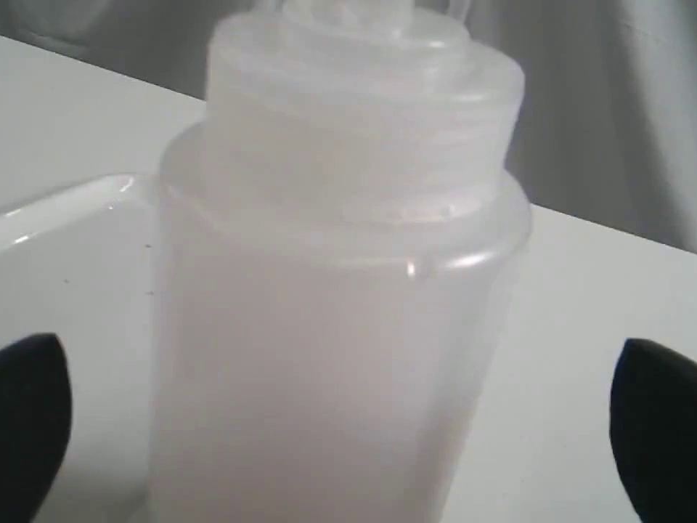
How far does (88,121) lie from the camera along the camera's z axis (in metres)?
0.49

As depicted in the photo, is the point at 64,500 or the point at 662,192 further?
the point at 662,192

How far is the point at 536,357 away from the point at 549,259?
0.11 meters

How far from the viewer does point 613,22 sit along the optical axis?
88.8 centimetres

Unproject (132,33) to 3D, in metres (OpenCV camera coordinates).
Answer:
(-0.436, -0.460, 1.298)

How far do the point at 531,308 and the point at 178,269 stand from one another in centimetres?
20.0

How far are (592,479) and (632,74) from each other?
77.1 cm

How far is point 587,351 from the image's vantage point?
35.2 cm

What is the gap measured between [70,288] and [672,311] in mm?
339

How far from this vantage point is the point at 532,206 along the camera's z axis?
1.649ft

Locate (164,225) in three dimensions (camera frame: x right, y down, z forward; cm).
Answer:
(-10.3, -2.0, 36.3)

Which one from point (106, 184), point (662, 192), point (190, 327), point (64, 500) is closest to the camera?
point (64, 500)

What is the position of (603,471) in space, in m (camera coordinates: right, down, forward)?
(0.107, 0.088, 0.278)

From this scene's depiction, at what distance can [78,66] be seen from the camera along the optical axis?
59.2cm

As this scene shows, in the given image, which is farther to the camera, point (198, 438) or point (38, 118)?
point (38, 118)

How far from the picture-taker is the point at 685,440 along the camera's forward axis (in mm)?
93

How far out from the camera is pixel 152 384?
0.884 ft

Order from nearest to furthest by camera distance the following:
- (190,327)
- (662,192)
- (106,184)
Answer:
(190,327) < (106,184) < (662,192)

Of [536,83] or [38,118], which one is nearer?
[38,118]

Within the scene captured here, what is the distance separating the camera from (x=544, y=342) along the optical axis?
0.35 meters

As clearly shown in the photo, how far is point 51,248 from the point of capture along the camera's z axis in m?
0.34

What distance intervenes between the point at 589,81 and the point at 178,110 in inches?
24.77

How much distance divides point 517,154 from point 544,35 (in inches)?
6.86
